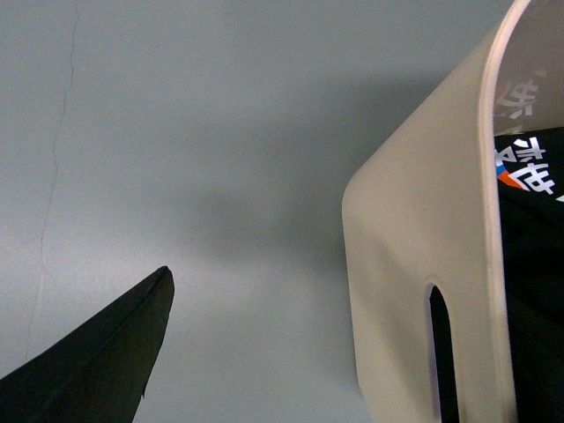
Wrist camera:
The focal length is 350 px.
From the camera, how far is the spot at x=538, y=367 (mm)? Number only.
71
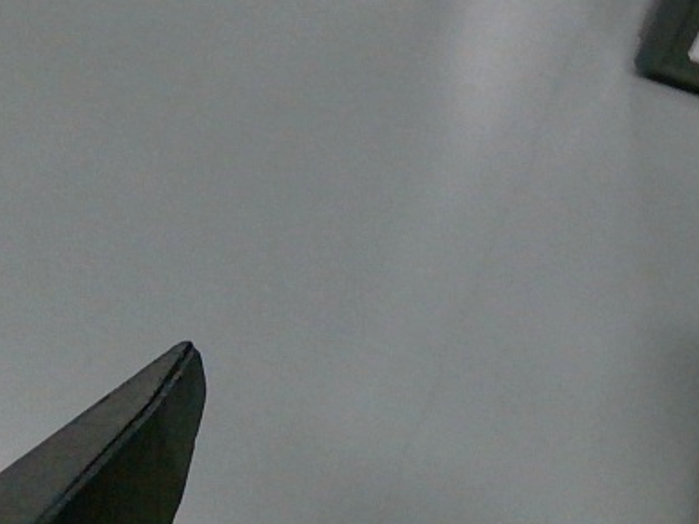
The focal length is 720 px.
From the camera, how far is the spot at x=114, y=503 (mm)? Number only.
81
